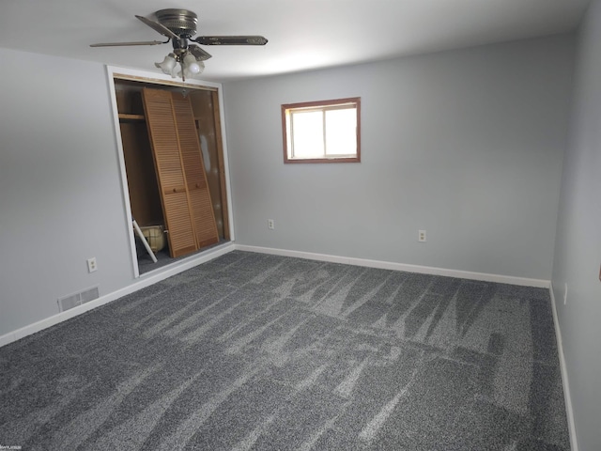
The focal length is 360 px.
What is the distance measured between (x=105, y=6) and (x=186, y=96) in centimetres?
260

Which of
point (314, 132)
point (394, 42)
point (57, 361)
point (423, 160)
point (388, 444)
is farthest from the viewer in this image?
point (314, 132)

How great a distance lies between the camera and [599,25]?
1803 mm

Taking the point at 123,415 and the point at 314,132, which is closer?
the point at 123,415

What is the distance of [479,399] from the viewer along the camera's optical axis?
1927mm

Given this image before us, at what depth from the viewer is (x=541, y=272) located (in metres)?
3.24

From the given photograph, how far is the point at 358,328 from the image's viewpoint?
2719 millimetres

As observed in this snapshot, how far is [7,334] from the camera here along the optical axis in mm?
2684

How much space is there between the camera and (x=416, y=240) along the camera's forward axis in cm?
374

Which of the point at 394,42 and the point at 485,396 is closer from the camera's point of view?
the point at 485,396

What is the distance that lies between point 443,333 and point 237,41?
7.76 ft

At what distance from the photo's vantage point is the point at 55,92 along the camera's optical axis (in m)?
2.89

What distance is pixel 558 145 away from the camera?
9.78 ft

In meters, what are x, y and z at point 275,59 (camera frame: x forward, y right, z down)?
(3.29, -0.23, -1.50)

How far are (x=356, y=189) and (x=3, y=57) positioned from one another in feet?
10.3

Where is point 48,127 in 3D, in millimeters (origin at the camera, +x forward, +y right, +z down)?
(2854, -1988, -774)

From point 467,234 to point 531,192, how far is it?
641 millimetres

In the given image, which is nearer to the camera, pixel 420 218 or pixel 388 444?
pixel 388 444

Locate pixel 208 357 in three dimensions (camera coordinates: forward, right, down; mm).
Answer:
(2422, -613, 883)

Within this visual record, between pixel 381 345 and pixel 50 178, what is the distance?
2.85 meters

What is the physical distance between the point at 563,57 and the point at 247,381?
132 inches

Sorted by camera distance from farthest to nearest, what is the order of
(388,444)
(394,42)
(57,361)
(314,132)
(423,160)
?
1. (314,132)
2. (423,160)
3. (394,42)
4. (57,361)
5. (388,444)

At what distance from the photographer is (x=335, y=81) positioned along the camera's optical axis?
3822mm
